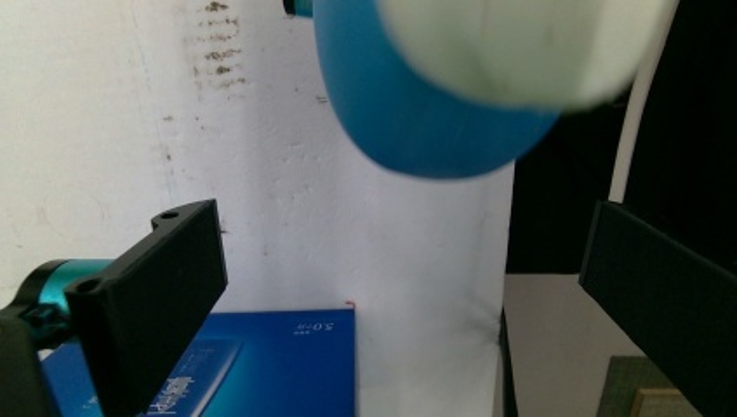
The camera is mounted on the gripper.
the box at (x=263, y=365) observed depth (mm) = 283
nearest to cam (the surface at (x=715, y=297)|the surface at (x=487, y=209)) = surface at (x=715, y=297)
the surface at (x=98, y=318) to the surface at (x=715, y=297) straight line (mm) = 105
relative depth the surface at (x=338, y=169) wrt the surface at (x=98, y=318) (mm) = 258
lens-to-surface at (x=647, y=271) distance (mm) = 80
distance camera to the surface at (x=475, y=183) (mm) = 326
3D distance between the box at (x=263, y=365) and the surface at (x=487, y=209) (mm) = 225
